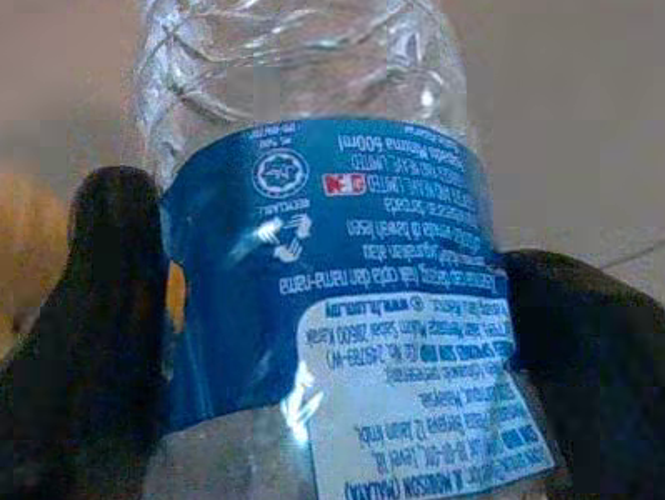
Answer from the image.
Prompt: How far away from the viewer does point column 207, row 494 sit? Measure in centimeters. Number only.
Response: 7.4

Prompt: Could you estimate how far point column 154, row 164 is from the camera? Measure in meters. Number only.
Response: 0.098

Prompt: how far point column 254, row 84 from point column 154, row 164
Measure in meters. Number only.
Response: 0.019

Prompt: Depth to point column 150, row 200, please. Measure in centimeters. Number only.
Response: 9.0

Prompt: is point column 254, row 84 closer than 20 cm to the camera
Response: Yes.

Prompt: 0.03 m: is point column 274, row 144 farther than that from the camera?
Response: Yes.

